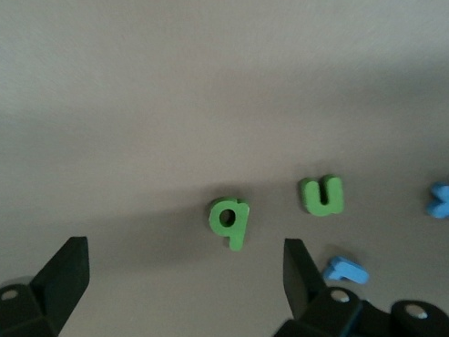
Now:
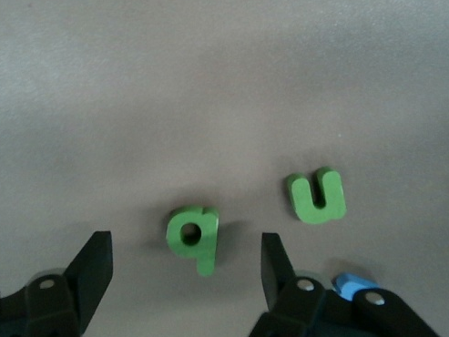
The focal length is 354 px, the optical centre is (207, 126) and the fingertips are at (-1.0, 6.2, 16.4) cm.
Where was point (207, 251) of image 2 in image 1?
[238, 232]
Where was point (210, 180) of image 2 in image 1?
[235, 178]
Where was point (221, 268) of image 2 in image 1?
[247, 246]
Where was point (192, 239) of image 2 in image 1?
[228, 222]
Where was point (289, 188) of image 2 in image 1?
[302, 188]
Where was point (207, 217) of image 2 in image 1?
[241, 205]
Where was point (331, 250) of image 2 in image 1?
[329, 238]
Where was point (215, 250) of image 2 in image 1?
[244, 232]
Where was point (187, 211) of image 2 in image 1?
[226, 200]
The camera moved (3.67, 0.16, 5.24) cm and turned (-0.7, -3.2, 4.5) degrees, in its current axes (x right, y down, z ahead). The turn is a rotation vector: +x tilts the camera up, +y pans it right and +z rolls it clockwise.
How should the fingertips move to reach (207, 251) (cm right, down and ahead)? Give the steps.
Same point in image 1: (238, 232)
Lens distortion: small
Without the rotation = (238, 232) rotated by (0.7, 3.2, -4.5) degrees = (266, 225)
Shift in x = 266 − 207 = 59 px
Pixels from centre = 266 − 207 = 59 px
Depth = (focal length × move right − pixels from centre × move ahead) / shift = (354 × 3.67 − 59 × 5.24) / 59 = (1299.18 − 309.16) / 59 = 990.02 / 59 = 16.8 cm
Right of the camera = (x − centre x) × depth / focal length = (207 − 207) × 16.8 / 354 = 0.0 cm
Down from the camera = (y − centre y) × depth / focal length = (251 − 126) × 16.8 / 354 = 5.9 cm
From the fingertips = (right, down, depth) − fingertips = (0.0, 5.9, 16.8) − (-1.0, 6.2, 16.4) = (1.0, -0.3, 0.4) cm
Would the fingertips close on that exact spot? yes
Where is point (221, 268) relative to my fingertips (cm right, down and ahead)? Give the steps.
Same point in image 1: (247, 246)
Lens distortion: small
Without the rotation = (247, 246) rotated by (0.7, 3.2, -4.5) degrees = (276, 238)
Shift in x = 276 − 221 = 55 px
Pixels from centre = 276 − 207 = 69 px
Depth = (focal length × move right − pixels from centre × move ahead) / shift = (354 × 3.67 − 69 × 5.24) / 55 = (1299.18 − 361.56) / 55 = 937.62 / 55 = 17.0 cm
Right of the camera = (x − centre x) × depth / focal length = (221 − 207) × 17.0 / 354 = 0.7 cm
Down from the camera = (y − centre y) × depth / focal length = (268 − 126) × 17.0 / 354 = 6.8 cm
From the fingertips = (right, down, depth) − fingertips = (0.7, 6.8, 17.0) − (-1.0, 6.2, 16.4) = (1.7, 0.6, 0.6) cm
Would the fingertips close on that exact spot? maybe
